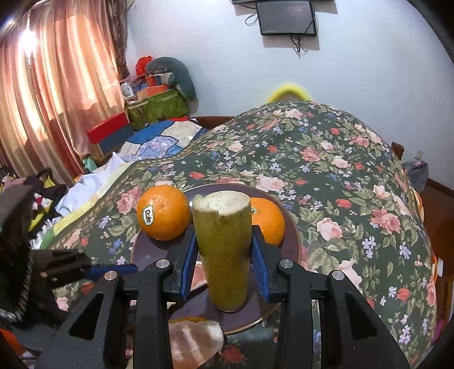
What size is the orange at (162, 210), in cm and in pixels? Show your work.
Physical span ≈ 6.6 cm
Edges: (150, 188), (177, 237)
Span in the image = √((177 − 150)² + (237 − 188)²) = 56 px
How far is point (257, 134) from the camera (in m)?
0.443
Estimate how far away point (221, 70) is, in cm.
125.2
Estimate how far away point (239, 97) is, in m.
1.363
